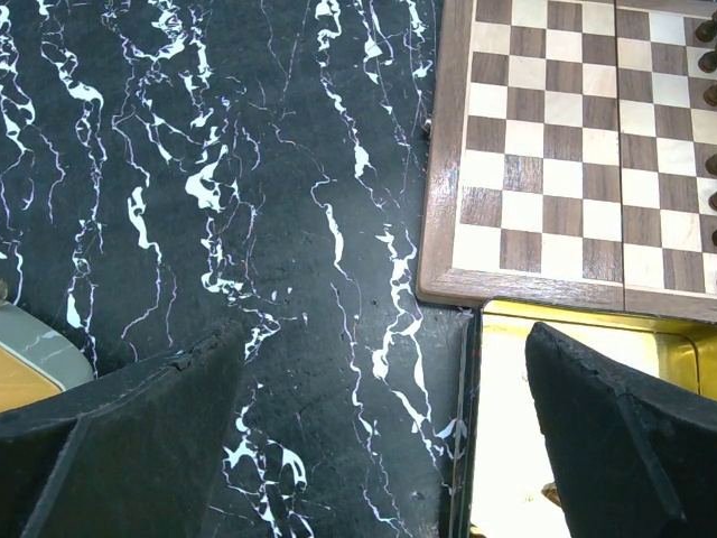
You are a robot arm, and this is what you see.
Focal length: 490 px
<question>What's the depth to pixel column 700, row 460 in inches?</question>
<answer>2.5</answer>
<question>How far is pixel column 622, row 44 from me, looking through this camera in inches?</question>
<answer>15.2</answer>
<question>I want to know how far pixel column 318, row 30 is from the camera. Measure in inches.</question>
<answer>16.9</answer>
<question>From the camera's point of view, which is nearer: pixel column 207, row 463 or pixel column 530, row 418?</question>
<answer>pixel column 207, row 463</answer>
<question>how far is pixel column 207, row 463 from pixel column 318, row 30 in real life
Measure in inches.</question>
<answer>15.8</answer>
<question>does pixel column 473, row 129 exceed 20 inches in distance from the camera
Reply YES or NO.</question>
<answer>NO</answer>
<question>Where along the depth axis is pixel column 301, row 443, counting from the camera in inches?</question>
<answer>12.9</answer>
